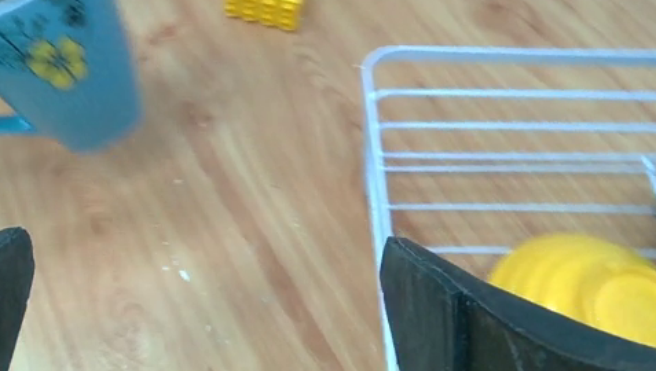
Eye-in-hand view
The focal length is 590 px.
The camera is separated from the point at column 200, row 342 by 36.3 cm.
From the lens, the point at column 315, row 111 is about 45.7 cm away.
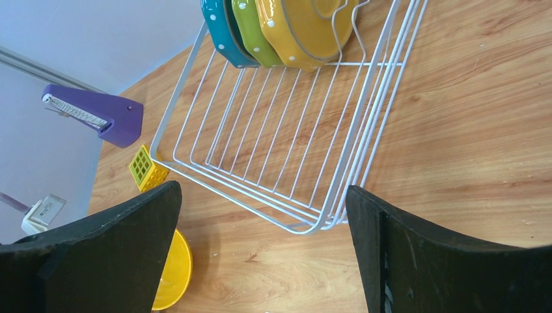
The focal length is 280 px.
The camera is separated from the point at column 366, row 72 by 37.0 cm.
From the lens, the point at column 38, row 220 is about 36.6 cm away.
